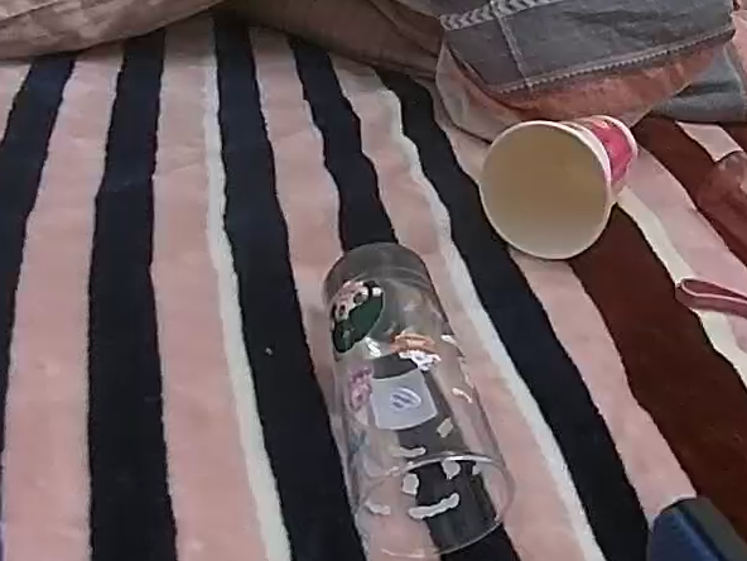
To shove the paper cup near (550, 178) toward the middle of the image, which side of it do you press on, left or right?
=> Right
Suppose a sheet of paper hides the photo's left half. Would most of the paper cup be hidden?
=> No
